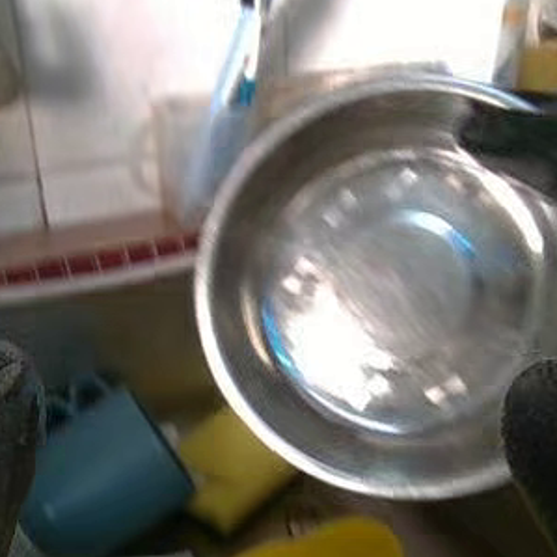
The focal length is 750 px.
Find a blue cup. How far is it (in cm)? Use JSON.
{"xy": [112, 479], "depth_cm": 42.0}
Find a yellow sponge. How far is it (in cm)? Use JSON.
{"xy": [237, 470], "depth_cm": 48.8}
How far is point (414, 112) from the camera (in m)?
0.267
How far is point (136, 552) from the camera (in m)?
0.452
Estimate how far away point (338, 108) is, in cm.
26.1
